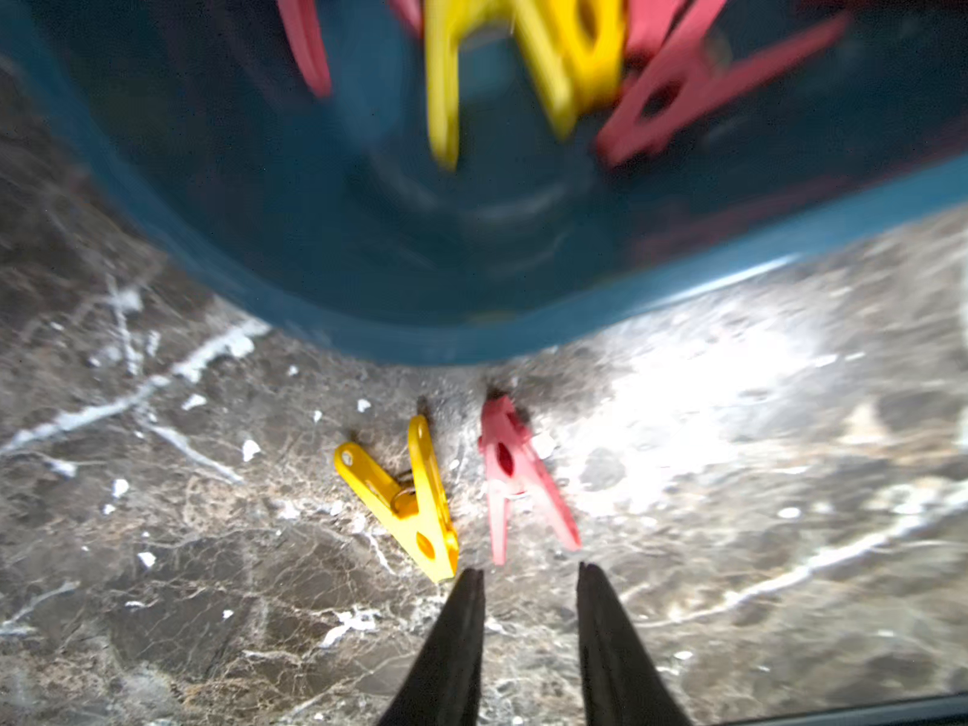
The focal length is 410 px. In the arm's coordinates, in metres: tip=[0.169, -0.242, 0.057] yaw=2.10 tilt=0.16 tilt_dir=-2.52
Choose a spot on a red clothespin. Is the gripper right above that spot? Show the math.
Red clothespin: at (516, 472)
Spot straight below the gripper: (526, 488)
Offset right in the picture ≈ -0.003 m
Offset up in the picture ≈ 0.006 m
Picture right, in the arm's axes = (cos(yaw), sin(yaw)) = (cos(2.10), sin(2.10)) = (-0.505, 0.863)
Picture up, in the arm's axes = (-sin(yaw), cos(yaw)) = (-0.863, -0.505)
Move = offset right × picture right + offset up × picture up = -0.003 × (-0.505, 0.863) + 0.006 × (-0.863, -0.505) = (-0.004, -0.006) m
Target = tip + move = (0.169, -0.242) + (-0.004, -0.006) = (0.165, -0.248) m
Length of the move = √((-0.004)² + (-0.006)²) = 0.007 m
Lined up (within 0.02 m)? 0.007 < 0.02, so yes
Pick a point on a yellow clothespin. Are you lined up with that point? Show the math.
Yellow clothespin: at (411, 512)
Spot straight below the gripper: (526, 488)
Offset right in the picture ≈ -0.038 m
Offset up in the picture ≈ -0.010 m
Picture right, in the arm's axes = (cos(yaw), sin(yaw)) = (cos(2.10), sin(2.10)) = (-0.505, 0.863)
Picture up, in the arm's axes = (-sin(yaw), cos(yaw)) = (-0.863, -0.505)
Move = offset right × picture right + offset up × picture up = -0.038 × (-0.505, 0.863) + (-0.010) × (-0.863, -0.505) = (0.028, -0.028) m
Target = tip + move = (0.169, -0.242) + (0.028, -0.028) = (0.197, -0.270) m
Length of the move = √(0.028² + (-0.028)²) = 0.040 m
Lined up (within 0.02 m)? 0.040 ≥ 0.02, so no
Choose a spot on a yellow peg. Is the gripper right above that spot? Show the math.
Yellow peg: at (597, 77)
Spot straight below the gripper: (526, 488)
Offset right in the picture ≈ 0.016 m
Offset up in the picture ≈ 0.105 m
Picture right, in the arm's axes = (cos(yaw), sin(yaw)) = (cos(2.10), sin(2.10)) = (-0.505, 0.863)
Picture up, in the arm's axes = (-sin(yaw), cos(yaw)) = (-0.863, -0.505)
Move = offset right × picture right + offset up × picture up = 0.016 × (-0.505, 0.863) + 0.105 × (-0.863, -0.505) = (-0.099, -0.039) m
Target = tip + move = (0.169, -0.242) + (-0.099, -0.039) = (0.070, -0.281) m
Length of the move = √((-0.099)² + (-0.039)²) = 0.106 m
Lined up (within 0.02 m)? 0.106 ≥ 0.02, so no
